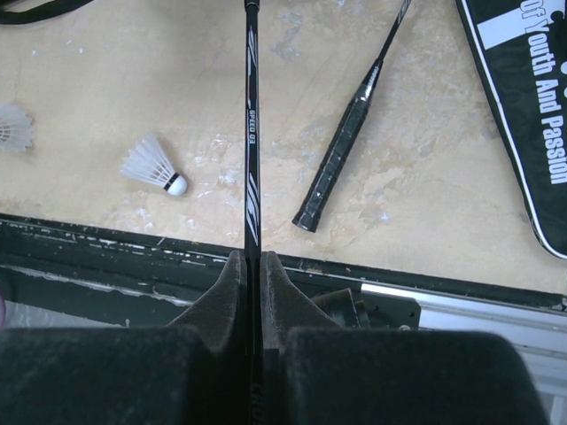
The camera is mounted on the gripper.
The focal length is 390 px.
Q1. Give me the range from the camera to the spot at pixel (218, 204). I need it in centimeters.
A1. about 48.0 centimeters

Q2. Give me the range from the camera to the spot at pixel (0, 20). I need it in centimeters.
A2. about 50.2 centimeters

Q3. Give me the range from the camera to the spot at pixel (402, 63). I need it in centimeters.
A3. about 44.9 centimeters

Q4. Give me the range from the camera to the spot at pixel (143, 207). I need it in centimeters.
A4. about 49.2 centimeters

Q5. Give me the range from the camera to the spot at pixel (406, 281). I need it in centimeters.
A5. about 46.1 centimeters

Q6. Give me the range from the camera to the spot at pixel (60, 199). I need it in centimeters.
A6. about 50.5 centimeters

